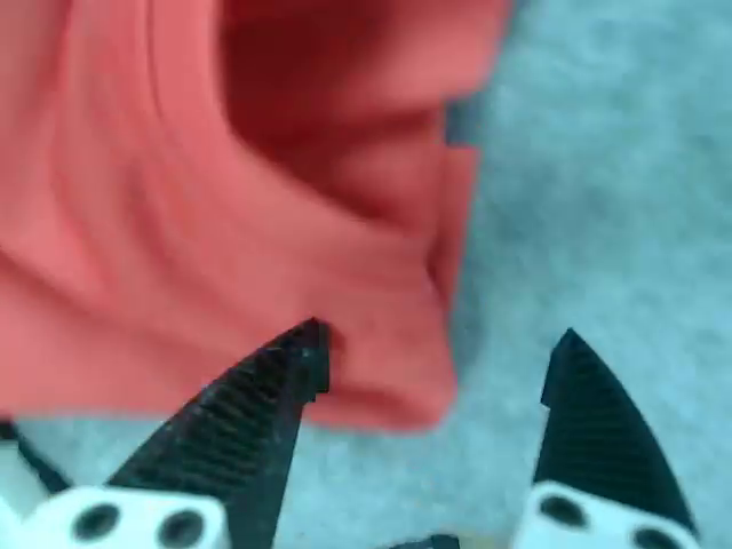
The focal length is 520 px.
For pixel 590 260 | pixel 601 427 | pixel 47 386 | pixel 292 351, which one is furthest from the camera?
pixel 47 386

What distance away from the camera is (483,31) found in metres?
0.109

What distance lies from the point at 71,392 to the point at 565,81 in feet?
0.543

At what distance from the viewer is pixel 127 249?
0.146 m

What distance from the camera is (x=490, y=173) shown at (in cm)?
12.8

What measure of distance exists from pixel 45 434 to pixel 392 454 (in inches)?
4.88

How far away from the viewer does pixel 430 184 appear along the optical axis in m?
0.124

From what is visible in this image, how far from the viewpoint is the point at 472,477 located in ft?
0.630

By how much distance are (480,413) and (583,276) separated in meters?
0.059

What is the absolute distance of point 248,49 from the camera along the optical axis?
0.357ft

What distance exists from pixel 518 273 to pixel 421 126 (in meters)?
0.052

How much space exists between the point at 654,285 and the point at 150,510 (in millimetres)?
135

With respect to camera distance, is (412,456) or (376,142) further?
(412,456)

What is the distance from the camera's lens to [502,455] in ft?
0.607

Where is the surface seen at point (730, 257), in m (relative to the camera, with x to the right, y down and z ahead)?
(0.099, -0.003, 0.139)

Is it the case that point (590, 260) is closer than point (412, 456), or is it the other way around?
point (590, 260)

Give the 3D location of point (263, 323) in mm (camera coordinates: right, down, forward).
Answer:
(-28, 16, 151)

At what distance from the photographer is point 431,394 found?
16.2 cm

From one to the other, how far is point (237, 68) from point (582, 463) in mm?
101

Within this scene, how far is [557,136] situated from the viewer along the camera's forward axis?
4.82 inches

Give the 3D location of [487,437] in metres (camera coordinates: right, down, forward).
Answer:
(0.044, 0.059, 0.180)

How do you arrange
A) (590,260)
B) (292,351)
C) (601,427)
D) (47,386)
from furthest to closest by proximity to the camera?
1. (47,386)
2. (590,260)
3. (292,351)
4. (601,427)
